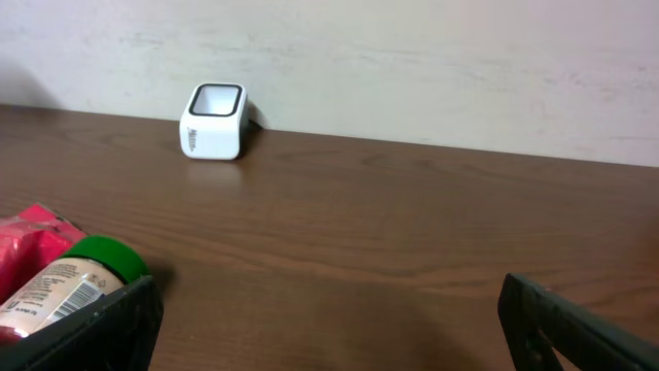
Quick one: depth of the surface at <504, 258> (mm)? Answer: Close to 351 mm.
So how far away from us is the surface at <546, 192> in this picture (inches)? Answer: Roughly 18.5 in from the viewpoint.
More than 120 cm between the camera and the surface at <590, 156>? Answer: No.
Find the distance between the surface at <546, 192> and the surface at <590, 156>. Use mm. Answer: approx 175 mm
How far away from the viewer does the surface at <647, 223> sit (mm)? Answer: It's 416 mm away.
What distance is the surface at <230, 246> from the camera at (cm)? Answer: It's about 34.8 cm away.
